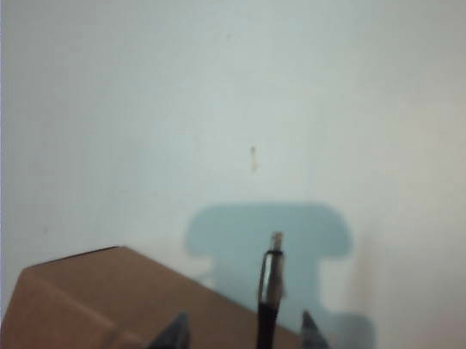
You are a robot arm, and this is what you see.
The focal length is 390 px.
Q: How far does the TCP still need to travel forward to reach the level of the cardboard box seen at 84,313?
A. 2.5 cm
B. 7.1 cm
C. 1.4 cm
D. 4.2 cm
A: D.
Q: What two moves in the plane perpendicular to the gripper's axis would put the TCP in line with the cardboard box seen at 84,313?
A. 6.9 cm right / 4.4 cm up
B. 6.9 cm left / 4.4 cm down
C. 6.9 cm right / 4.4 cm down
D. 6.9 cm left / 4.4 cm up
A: B.
